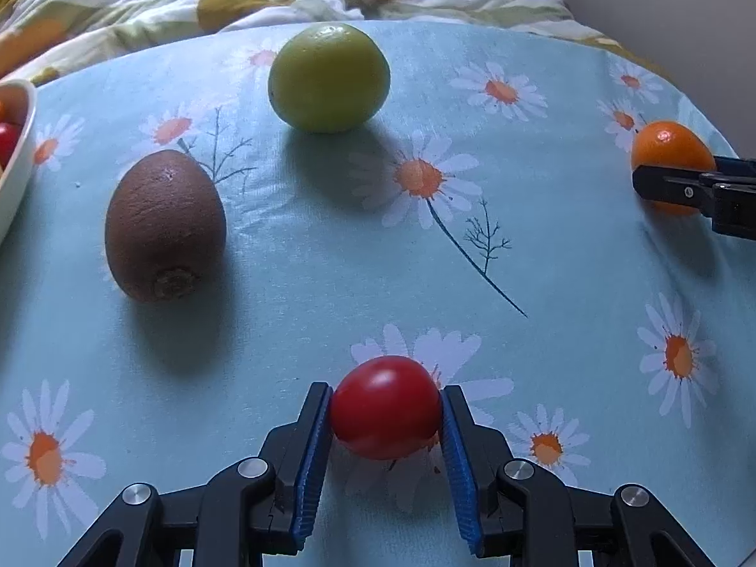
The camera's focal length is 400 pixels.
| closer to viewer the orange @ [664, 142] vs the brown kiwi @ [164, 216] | The brown kiwi. |
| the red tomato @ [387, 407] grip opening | 3.2 cm. |
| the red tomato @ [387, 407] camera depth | 10.4 cm. |
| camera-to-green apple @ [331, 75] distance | 14.5 cm. |
